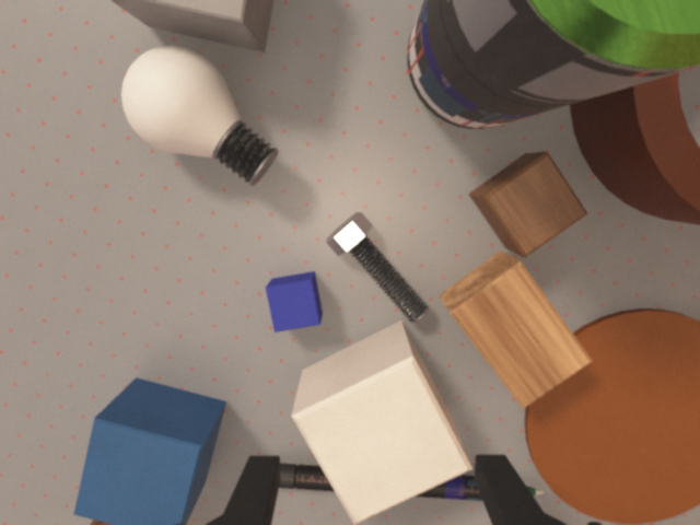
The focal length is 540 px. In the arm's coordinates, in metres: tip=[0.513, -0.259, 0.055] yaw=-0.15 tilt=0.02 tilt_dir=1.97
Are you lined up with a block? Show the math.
Block: pixel (377, 423)
Spot straight below the gripper: (375, 448)
Gap right in the image ≈ 0.001 m
Gap up in the image ≈ 0.009 m
Image right, in the arm's axes = (cos(yaw), sin(yaw)) = (cos(-0.15), sin(-0.15)) = (0.989, -0.149)
Image up, in the arm's axes = (-sin(yaw), cos(yaw)) = (0.149, 0.989)
Move = gap right * image right + gap up * image up = 0.001 * (0.989, -0.149) + 0.009 * (0.149, 0.989) = (0.002, 0.009) m
Goal = tip + move = (0.513, -0.259) + (0.002, 0.009) = (0.515, -0.250) m
Length of the move = sqrt(0.002^2 + 0.009^2) = 0.009 m
Lined up (within 0.02 m)? 0.009 < 0.02, so yes
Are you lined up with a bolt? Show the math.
Bolt: pixel (376, 265)
Spot straight below the gripper: (375, 448)
Gap right in the image ≈ 0.002 m
Gap up in the image ≈ 0.057 m
Image right, in the arm's axes = (cos(yaw), sin(yaw)) = (cos(-0.15), sin(-0.15)) = (0.989, -0.149)
Image up, in the arm's axes = (-sin(yaw), cos(yaw)) = (0.149, 0.989)
Move = gap right * image right + gap up * image up = 0.002 * (0.989, -0.149) + 0.057 * (0.149, 0.989) = (0.010, 0.056) m
Goal = tip + move = (0.513, -0.259) + (0.010, 0.056) = (0.523, -0.203) m
Length of the move = sqrt(0.010^2 + 0.056^2) = 0.057 m
Lined up (within 0.02 m)? 0.057 >= 0.02, so no
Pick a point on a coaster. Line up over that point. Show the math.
Coaster: pixel (625, 420)
Spot straight below the gripper: (375, 448)
Gap right in the image ≈ 0.105 m
Gap up in the image ≈ -0.010 m (measured in the arm's xy plane; from this camera angle, the point appears above the landing spot)
Image right, in the arm's axes = (cos(yaw), sin(yaw)) = (cos(-0.15), sin(-0.15)) = (0.989, -0.149)
Image up, in the arm's axes = (-sin(yaw), cos(yaw)) = (0.149, 0.989)
Move = gap right * image right + gap up * image up = 0.105 * (0.989, -0.149) + (-0.010) * (0.149, 0.989) = (0.102, -0.026) m
Goal = tip + move = (0.513, -0.259) + (0.102, -0.026) = (0.615, -0.285) m
Length of the move = sqrt(0.102^2 + (-0.026)^2) = 0.105 m
Already lined up (within 0.02 m)? 0.105 >= 0.02, so no
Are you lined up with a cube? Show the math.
Cube: pixel (528, 202)
Spot straight below the gripper: (375, 448)
Gap right in the image ≈ 0.054 m
Gap up in the image ≈ 0.081 m
Image right, in the arm's axes = (cos(yaw), sin(yaw)) = (cos(-0.15), sin(-0.15)) = (0.989, -0.149)
Image up, in the arm's axes = (-sin(yaw), cos(yaw)) = (0.149, 0.989)
Move = gap right * image right + gap up * image up = 0.054 * (0.989, -0.149) + 0.081 * (0.149, 0.989) = (0.065, 0.072) m
Goal = tip + move = (0.513, -0.259) + (0.065, 0.072) = (0.578, -0.187) m
Length of the move = sqrt(0.065^2 + 0.072^2) = 0.097 m
Lined up (within 0.02 m)? 0.097 >= 0.02, so no
